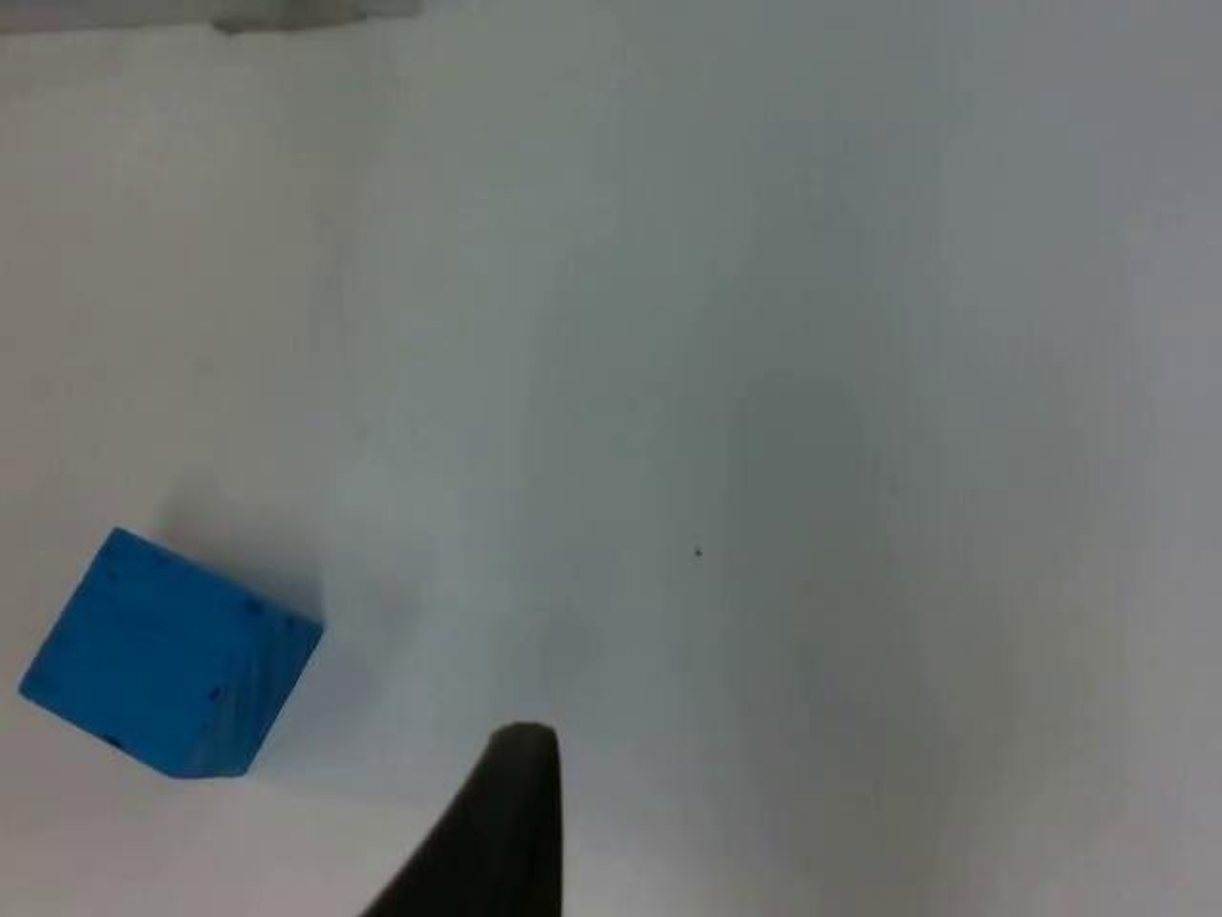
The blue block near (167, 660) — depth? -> Around 303 mm.
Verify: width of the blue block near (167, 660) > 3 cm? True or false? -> true
